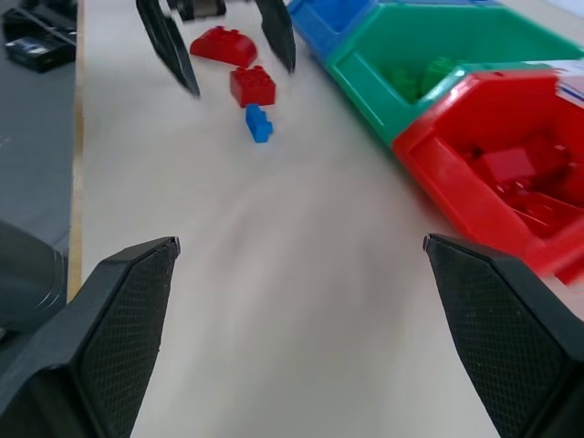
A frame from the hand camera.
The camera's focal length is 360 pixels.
Question: Quick one: is the red oblong block under 0.07 m wide? Yes or no?
Answer: Yes.

Question: How long is the red oblong block at its longest point?
Answer: 0.060 m.

